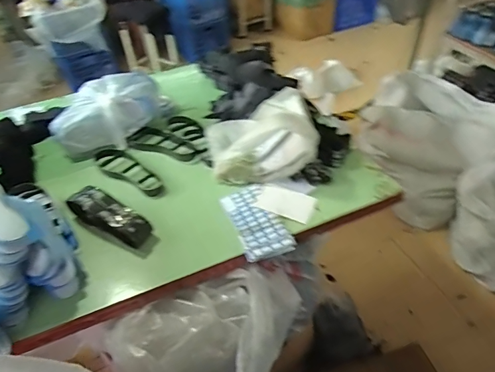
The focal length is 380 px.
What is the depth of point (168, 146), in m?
1.260
